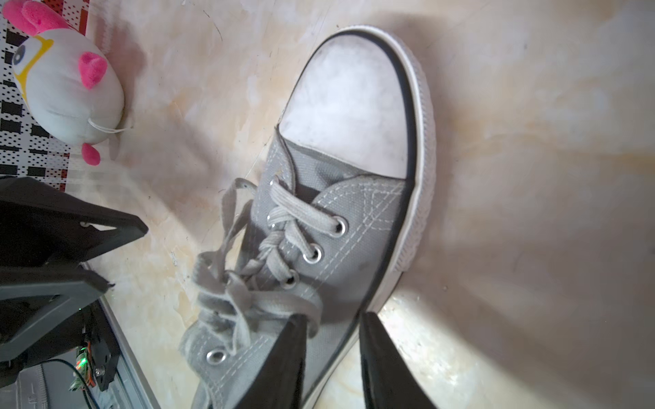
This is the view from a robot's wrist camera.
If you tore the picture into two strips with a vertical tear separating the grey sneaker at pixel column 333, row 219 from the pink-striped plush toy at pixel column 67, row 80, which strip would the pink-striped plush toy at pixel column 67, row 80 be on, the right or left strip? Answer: left
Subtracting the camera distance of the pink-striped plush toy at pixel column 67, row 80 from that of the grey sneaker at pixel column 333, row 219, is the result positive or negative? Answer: negative
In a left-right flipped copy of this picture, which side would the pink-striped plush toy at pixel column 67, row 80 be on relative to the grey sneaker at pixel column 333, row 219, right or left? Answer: right
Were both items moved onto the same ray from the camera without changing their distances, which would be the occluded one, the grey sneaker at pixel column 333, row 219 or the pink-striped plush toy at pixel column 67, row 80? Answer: the pink-striped plush toy
